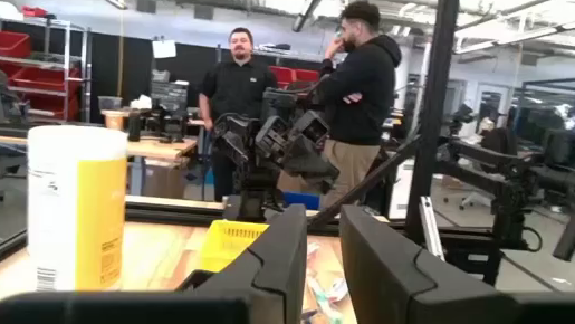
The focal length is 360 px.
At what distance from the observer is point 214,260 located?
500mm

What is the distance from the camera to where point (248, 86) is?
2240mm

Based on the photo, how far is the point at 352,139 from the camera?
1.677 metres

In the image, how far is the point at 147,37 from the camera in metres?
4.639

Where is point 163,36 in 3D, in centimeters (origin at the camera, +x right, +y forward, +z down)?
(-159.8, 465.7, -162.0)

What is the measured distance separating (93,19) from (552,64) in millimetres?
5736

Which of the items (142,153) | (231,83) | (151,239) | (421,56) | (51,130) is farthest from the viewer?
(421,56)

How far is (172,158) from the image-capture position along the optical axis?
2.052 m

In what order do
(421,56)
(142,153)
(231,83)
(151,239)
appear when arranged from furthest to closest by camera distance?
(421,56), (231,83), (142,153), (151,239)

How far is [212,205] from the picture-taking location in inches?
36.08

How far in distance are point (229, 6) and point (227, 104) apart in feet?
9.697

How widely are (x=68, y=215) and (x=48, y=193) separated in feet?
0.105

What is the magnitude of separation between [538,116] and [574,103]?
0.414 metres

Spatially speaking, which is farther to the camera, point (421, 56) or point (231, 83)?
point (421, 56)

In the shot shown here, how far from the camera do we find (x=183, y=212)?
0.799m

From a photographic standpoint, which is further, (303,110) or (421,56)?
(421,56)

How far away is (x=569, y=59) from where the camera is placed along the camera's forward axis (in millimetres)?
4295

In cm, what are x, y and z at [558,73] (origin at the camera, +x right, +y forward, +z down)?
(330.5, 431.4, -108.2)

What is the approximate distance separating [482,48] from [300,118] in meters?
4.592

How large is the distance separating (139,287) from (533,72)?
5.160 m

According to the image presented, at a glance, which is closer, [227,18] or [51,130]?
[51,130]

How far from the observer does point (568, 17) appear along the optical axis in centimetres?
388.3

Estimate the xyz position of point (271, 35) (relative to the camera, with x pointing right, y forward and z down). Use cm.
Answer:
(-20.7, 477.4, -167.6)
